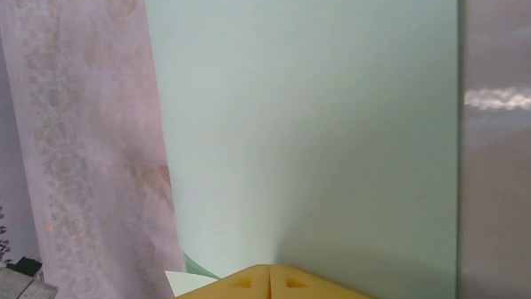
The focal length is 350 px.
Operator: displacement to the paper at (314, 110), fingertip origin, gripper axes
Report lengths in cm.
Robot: Right by 0.9 centimetres, up by 4.6 centimetres, forward by 0.6 centimetres
